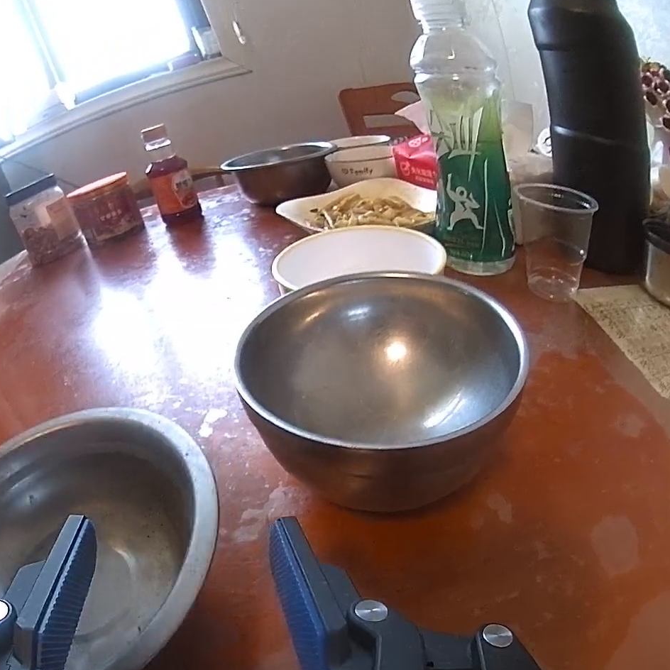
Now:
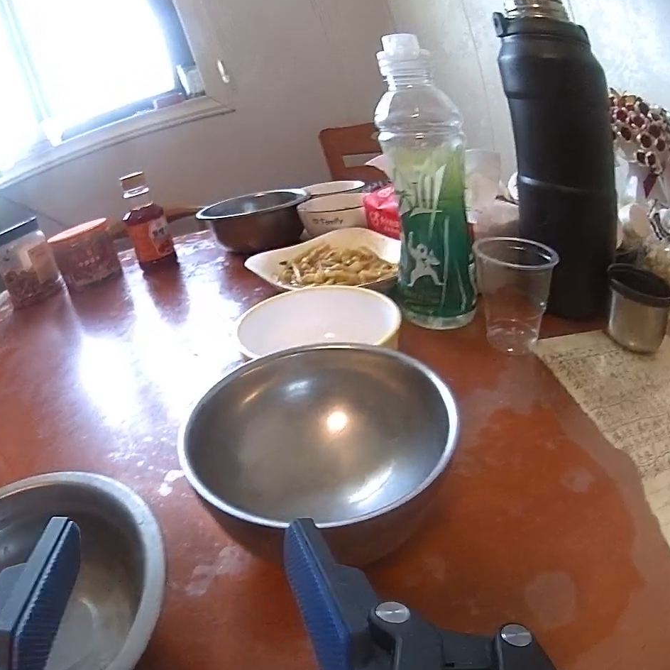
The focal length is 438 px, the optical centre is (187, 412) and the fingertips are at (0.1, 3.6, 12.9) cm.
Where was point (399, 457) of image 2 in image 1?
[464, 387]
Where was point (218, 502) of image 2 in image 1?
[282, 424]
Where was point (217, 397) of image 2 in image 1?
[270, 320]
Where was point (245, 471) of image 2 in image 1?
[302, 399]
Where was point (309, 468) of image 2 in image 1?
[369, 399]
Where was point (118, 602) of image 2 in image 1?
[160, 549]
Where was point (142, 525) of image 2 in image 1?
[188, 457]
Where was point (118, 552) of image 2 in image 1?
[158, 494]
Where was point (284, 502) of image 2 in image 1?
[344, 434]
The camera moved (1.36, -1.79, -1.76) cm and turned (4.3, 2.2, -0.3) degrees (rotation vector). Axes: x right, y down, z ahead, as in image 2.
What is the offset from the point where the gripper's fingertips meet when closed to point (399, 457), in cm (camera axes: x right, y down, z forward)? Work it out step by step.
Same point in image 1: (464, 387)
Lens distortion: too large to triangulate
Depth ≈ 17.9 cm
Right of the camera ≈ 9.5 cm
Down from the camera ≈ 2.0 cm
Offset = (right, down, depth) - fingertips = (9.5, 2.0, 17.9) - (0.1, 3.6, 12.9) = (9.4, -1.6, 5.0) cm
Between the fingers? no
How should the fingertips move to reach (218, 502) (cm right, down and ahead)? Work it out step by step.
Same point in image 1: (282, 424)
Lens distortion: small
With the camera's turn undone = (282, 424) rotated by (-4.3, -2.2, 0.3) degrees = (265, 457)
Disparity in x = 265 - 218 = 47 px
Pixels from centre = 265 - 187 = 78 px
Depth = (focal length * move right - pixels from centre * move ahead) / disparity = (438 * 1.36 - 78 * (-1.76)) / 47 = (595.68 - (-137.28)) / 47 = 732.96 / 47 = 15.6 cm
Right of the camera = (x - centre x) * depth / focal length = (218 - 187) * 15.6 / 438 = 1.1 cm
Down from the camera = (y - centre y) * depth / focal length = (502 - 412) * 15.6 / 438 = 3.2 cm
Offset = (right, down, depth) - fingertips = (1.1, 3.2, 15.6) - (0.1, 3.6, 12.9) = (1.0, -0.4, 2.7) cm
Between the fingers? no
